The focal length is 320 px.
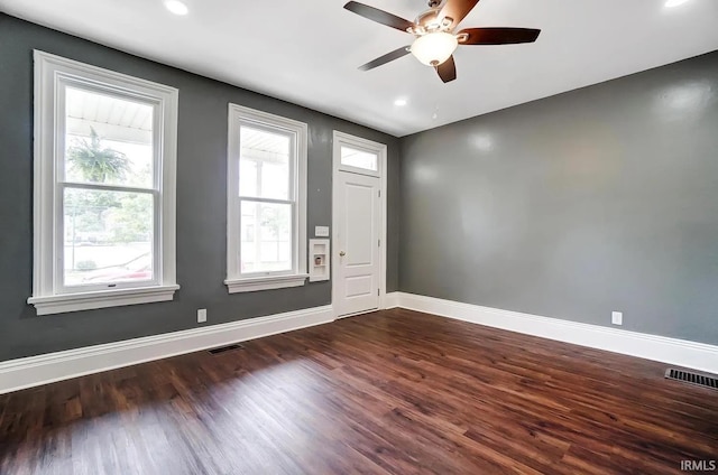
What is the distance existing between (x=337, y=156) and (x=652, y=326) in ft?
13.6

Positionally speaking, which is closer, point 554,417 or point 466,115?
point 554,417

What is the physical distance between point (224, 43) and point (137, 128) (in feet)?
3.94

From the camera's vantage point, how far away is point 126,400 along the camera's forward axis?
2369 mm

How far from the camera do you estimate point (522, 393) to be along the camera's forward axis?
251 centimetres

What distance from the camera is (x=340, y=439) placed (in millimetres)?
1933

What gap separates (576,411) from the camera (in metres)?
2.26

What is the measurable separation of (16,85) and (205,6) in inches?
65.1

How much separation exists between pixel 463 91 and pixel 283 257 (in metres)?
2.99

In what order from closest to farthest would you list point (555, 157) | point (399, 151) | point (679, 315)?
point (679, 315) < point (555, 157) < point (399, 151)

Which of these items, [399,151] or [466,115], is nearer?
[466,115]

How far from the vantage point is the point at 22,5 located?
94.2 inches

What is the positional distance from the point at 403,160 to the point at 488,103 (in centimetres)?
175

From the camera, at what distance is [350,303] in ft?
16.2

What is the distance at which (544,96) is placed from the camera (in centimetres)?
395

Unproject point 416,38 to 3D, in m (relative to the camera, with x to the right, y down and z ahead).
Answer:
(0.42, -1.46, 2.36)

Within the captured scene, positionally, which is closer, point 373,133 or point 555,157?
point 555,157

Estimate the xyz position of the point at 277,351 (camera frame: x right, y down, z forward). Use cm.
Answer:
(-86, 120, 340)

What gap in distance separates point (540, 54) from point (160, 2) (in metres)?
3.18

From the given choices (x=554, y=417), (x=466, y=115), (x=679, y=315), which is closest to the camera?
(x=554, y=417)

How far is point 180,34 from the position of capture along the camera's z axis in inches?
107

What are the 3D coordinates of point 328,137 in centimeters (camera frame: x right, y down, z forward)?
(-44, -143, 459)

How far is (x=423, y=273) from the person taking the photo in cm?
526
